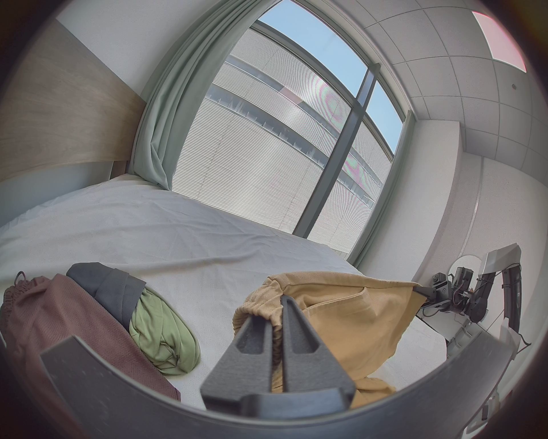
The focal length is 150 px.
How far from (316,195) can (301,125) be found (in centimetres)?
69.2

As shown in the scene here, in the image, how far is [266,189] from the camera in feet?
4.140

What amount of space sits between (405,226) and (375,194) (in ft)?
1.957

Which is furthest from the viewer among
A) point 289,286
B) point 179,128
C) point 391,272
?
point 391,272

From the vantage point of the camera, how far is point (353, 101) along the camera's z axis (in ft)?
4.086

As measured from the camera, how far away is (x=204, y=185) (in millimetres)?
1023

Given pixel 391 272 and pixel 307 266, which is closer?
pixel 307 266

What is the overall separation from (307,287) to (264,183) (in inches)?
46.90

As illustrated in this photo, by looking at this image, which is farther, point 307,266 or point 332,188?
point 332,188

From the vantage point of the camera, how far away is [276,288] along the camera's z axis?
85 millimetres

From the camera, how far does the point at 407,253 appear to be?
1.409 m

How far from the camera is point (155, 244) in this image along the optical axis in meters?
0.360

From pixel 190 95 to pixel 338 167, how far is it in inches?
54.37

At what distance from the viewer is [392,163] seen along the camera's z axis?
1.690 meters

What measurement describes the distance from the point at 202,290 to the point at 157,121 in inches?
37.74

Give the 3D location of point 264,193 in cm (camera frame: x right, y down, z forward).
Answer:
(-7.6, -23.4, 126.6)

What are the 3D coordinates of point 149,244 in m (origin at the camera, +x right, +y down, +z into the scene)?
(-0.353, 0.070, 0.341)

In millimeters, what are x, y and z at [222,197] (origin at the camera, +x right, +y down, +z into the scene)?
(-404, -176, 1119)

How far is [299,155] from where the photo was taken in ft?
4.230

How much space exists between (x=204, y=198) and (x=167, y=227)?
62.3 centimetres

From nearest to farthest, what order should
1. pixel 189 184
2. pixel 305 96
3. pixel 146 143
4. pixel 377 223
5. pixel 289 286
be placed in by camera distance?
pixel 289 286, pixel 146 143, pixel 189 184, pixel 305 96, pixel 377 223

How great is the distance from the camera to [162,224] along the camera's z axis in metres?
0.475
